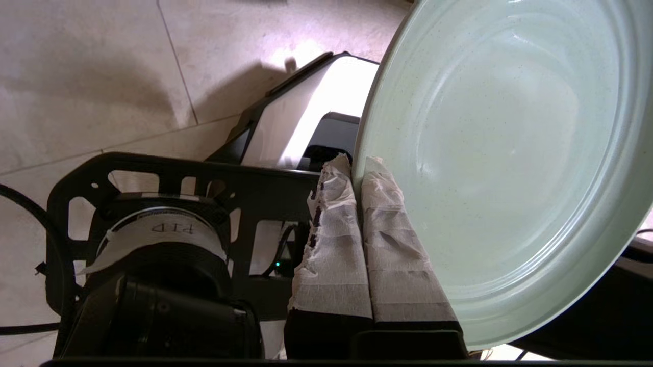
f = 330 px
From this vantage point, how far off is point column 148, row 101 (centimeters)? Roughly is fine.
About 62 cm.
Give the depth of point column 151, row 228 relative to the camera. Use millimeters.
About 217 mm.
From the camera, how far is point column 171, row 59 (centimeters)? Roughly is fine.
About 62 cm.
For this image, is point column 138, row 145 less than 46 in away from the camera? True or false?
True.
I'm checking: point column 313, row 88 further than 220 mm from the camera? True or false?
True.
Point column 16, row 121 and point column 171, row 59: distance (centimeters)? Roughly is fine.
About 27 cm.
